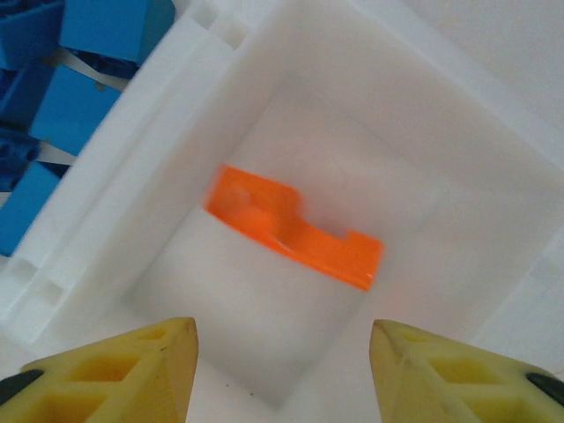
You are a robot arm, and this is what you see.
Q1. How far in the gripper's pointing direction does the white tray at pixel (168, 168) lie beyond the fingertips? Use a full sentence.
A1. Counting only the direction the gripper points, the white tray at pixel (168, 168) is ahead of the jaw tips by 2.6 centimetres.

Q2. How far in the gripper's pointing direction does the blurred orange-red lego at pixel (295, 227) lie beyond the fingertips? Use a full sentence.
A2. Counting only the direction the gripper points, the blurred orange-red lego at pixel (295, 227) is ahead of the jaw tips by 6.7 centimetres.

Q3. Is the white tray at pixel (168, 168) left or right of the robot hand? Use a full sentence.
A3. To bring the tool in line with the white tray at pixel (168, 168), nudge it left.

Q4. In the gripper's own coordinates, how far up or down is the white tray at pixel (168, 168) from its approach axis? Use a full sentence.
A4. The vertical component of the white tray at pixel (168, 168)'s offset from the gripper axis, in the wrist image, is 3.8 centimetres up.

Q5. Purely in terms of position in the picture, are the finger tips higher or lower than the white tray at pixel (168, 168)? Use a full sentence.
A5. In the picture, the finger tips appear lower than the white tray at pixel (168, 168).

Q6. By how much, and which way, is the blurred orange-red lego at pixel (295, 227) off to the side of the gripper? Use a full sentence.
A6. The side offset from the fingertips to the blurred orange-red lego at pixel (295, 227) works out to 0.5 centimetres to the right.

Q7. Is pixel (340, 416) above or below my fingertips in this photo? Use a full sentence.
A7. Pixel (340, 416) appears below the fingertips in the photo.

